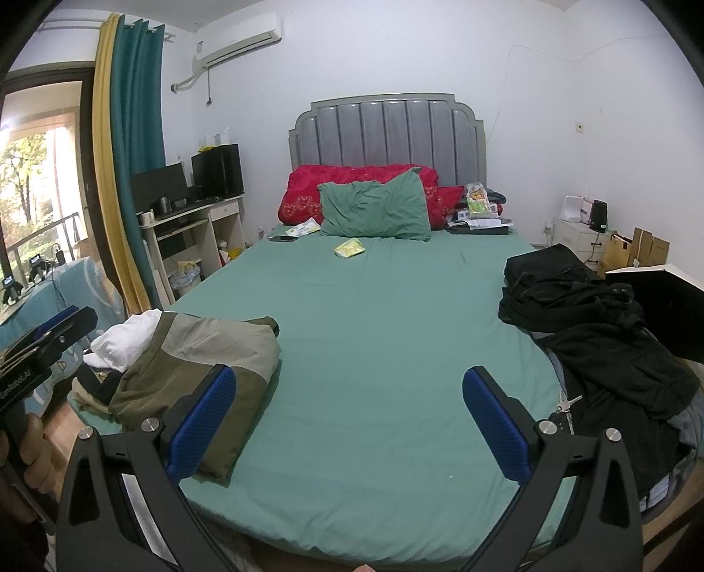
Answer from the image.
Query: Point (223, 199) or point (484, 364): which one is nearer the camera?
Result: Point (484, 364) is nearer the lens.
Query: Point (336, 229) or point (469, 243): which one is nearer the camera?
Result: Point (469, 243) is nearer the lens.
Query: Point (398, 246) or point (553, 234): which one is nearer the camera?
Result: Point (398, 246) is nearer the lens.
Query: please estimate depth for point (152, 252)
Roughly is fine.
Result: 1.4 m or so.
